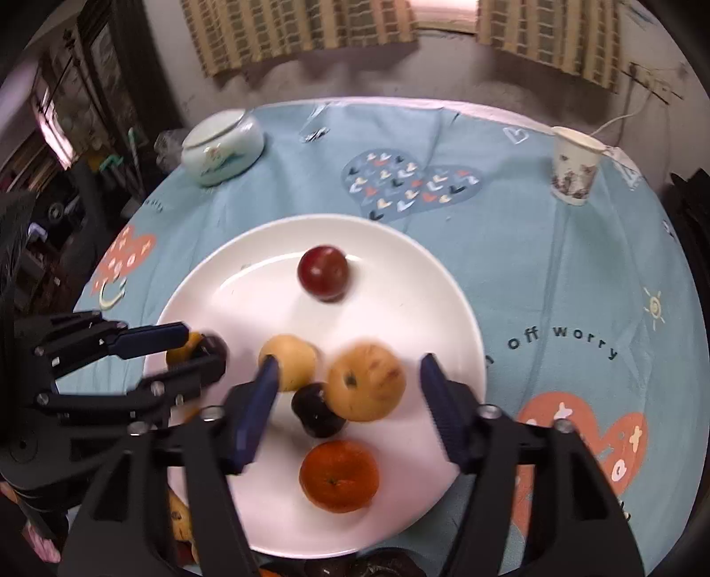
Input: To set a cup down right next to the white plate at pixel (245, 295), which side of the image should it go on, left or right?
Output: Left.
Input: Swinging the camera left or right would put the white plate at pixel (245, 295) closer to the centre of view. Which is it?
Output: Left.
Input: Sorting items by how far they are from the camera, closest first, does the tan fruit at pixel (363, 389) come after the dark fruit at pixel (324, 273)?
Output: No.
